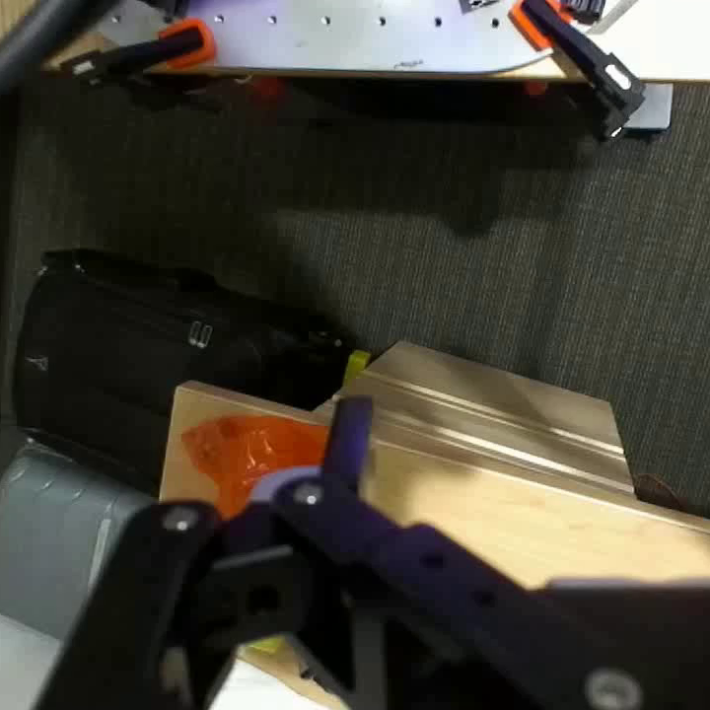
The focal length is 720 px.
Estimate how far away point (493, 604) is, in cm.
8.4
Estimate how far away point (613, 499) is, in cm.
58.7
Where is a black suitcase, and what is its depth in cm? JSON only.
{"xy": [134, 326], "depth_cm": 122.9}
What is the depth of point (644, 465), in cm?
137.5
